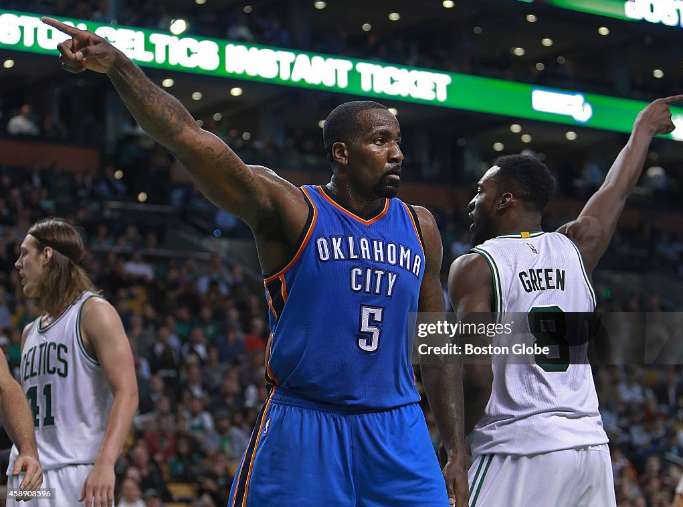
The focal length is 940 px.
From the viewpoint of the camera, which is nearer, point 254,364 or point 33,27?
point 254,364

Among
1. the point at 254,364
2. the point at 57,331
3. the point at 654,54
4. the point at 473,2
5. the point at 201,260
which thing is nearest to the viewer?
the point at 57,331

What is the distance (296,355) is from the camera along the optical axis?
11.1ft

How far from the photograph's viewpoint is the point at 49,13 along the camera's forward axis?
1812 cm

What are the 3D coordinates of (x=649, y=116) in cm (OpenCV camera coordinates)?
(162, -72, 493)

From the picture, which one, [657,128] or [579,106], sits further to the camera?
[579,106]

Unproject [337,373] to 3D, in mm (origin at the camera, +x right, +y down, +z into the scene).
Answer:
(-14, 429, 3371)

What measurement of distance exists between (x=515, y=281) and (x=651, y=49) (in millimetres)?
26685

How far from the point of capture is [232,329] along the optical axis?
1324 cm

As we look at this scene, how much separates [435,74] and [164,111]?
19733 mm

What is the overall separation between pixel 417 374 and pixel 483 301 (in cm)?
811

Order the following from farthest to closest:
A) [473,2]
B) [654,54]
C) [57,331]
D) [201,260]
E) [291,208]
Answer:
1. [654,54]
2. [473,2]
3. [201,260]
4. [57,331]
5. [291,208]

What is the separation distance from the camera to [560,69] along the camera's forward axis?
85.2ft

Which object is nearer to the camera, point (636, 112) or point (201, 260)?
point (201, 260)

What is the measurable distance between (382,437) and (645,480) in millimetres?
10762

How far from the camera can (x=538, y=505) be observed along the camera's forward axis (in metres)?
3.83

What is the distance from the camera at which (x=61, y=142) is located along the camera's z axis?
19545 millimetres

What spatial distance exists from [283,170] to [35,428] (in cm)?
1732

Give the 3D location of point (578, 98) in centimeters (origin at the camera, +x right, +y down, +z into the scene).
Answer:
(606, -395, 2405)

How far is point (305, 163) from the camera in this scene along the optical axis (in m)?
22.2

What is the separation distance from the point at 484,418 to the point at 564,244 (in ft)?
2.85

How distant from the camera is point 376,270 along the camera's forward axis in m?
3.46

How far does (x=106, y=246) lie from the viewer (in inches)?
588
